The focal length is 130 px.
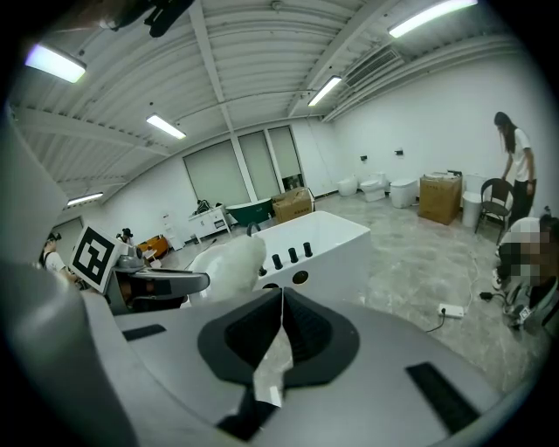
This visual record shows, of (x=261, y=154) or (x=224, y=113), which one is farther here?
(x=261, y=154)

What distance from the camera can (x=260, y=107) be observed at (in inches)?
103.35

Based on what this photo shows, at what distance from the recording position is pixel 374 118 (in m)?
2.238

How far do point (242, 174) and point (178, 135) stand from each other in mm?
1939

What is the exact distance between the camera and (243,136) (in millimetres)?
3394

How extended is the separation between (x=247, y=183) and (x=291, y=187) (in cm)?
141.1

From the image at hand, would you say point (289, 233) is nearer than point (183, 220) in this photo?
Yes

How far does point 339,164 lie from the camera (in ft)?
13.372

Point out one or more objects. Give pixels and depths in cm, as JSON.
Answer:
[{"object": "tub", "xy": [327, 235], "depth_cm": 130.6}]

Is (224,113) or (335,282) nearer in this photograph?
(335,282)

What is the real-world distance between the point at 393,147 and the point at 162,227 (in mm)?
6662

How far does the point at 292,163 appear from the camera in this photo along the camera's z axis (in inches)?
157.63

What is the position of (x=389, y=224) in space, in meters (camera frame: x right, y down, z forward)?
(1.656, 0.016, 1.707)

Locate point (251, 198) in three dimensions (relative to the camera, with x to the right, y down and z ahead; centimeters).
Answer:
(-91.8, -75.9, 388.5)

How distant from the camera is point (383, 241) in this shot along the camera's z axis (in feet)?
4.717

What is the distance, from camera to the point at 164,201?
3259mm

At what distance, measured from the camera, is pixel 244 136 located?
133.73 inches

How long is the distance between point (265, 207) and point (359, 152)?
310.4 centimetres
